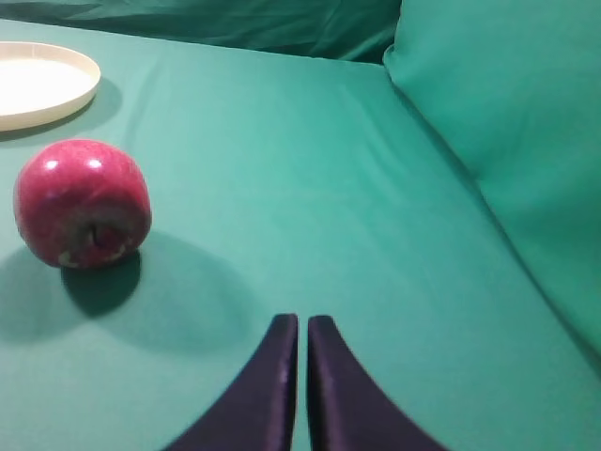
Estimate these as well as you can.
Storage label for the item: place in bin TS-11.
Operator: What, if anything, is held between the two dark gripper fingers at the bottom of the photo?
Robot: The gripper isn't holding anything.
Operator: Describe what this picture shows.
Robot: A robot gripper's dark fingers reach over a green surface with a shiny red apple on the left and part of a pale round dish in the top-left corner.
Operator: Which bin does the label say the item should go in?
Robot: The item should go in bin TS-11.
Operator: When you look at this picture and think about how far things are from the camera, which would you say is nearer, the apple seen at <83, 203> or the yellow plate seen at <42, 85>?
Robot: The apple
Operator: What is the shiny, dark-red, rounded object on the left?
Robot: It looks like a red apple.
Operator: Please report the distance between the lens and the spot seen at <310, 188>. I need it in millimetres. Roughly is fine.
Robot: Approx. 407 millimetres
